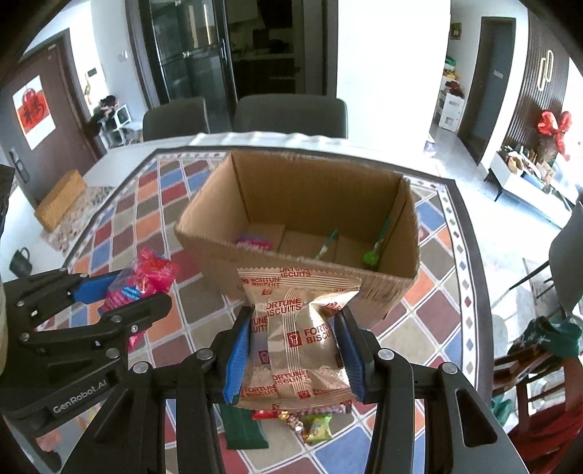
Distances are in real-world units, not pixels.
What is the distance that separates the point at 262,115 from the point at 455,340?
75.4 cm

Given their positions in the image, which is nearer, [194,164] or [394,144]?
[194,164]

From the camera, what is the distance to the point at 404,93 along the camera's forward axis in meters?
0.926

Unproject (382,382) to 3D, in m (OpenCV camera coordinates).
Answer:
(0.030, 0.045, 0.064)

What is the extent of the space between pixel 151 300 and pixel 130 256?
1.183 feet

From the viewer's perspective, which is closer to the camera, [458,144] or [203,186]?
[203,186]

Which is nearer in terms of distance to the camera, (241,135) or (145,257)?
(145,257)

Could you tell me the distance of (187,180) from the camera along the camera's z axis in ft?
1.644

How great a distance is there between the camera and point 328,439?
0.198m

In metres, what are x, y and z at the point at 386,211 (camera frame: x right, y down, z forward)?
(0.123, -0.054, 0.283)

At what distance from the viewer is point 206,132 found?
0.756 m

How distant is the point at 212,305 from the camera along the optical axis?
310 millimetres

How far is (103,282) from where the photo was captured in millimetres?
115

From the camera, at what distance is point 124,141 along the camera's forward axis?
142.1 centimetres

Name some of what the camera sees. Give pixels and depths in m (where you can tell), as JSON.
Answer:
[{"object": "cardboard box", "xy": [291, 263]}, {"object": "biscuit packet", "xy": [299, 339], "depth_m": 0.093}]

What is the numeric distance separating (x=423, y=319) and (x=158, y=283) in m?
0.327

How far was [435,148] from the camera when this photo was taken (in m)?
2.028

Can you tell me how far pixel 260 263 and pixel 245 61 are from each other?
3494mm
